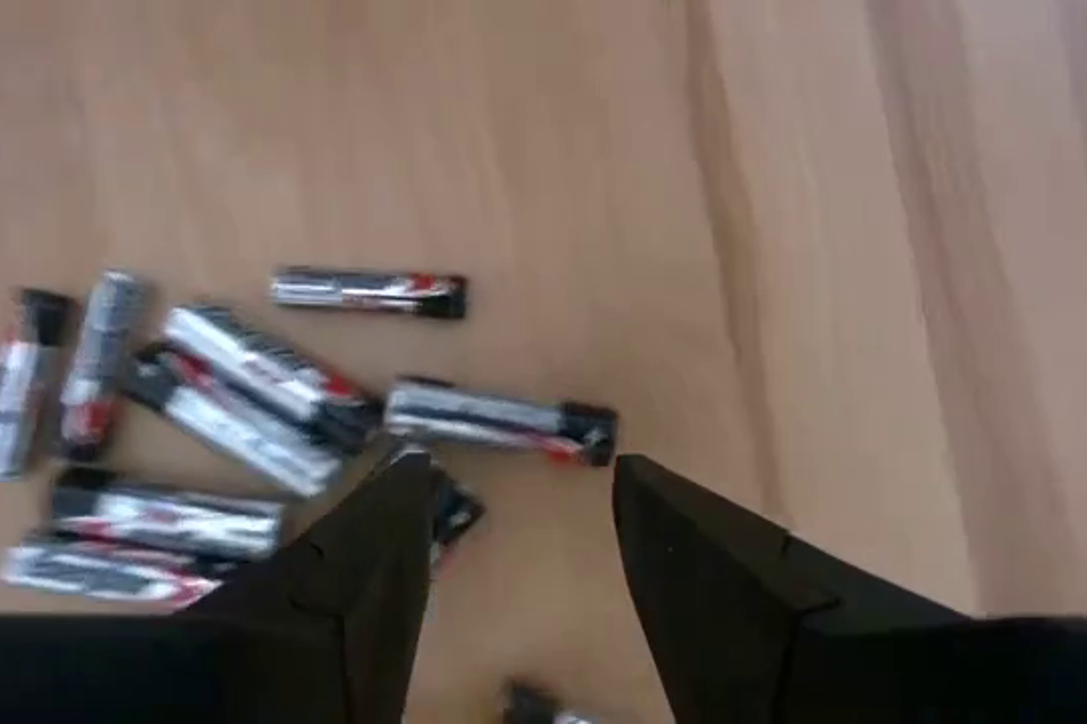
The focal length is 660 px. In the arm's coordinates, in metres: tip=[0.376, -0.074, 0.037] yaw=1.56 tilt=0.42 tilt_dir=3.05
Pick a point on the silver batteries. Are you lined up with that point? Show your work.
Silver batteries: at (212, 411)
Spot straight below the gripper: (515, 464)
Offset right in the image ≈ -0.064 m
Offset up in the image ≈ 0.012 m
Image right, in the arm's axes = (cos(yaw), sin(yaw)) = (cos(1.56), sin(1.56)) = (0.011, 1.000)
Image up, in the arm's axes = (-sin(yaw), cos(yaw)) = (-1.000, 0.011)
Move = offset right × image right + offset up × image up = -0.064 × (0.011, 1.000) + 0.012 × (-1.000, 0.011) = (-0.013, -0.064) m
Goal = tip + move = (0.376, -0.074) + (-0.013, -0.064) = (0.363, -0.138) m
Distance to move = √((-0.013)² + (-0.064)²) = 0.065 m
Lined up (within 0.02 m)? 0.065 ≥ 0.02, so no
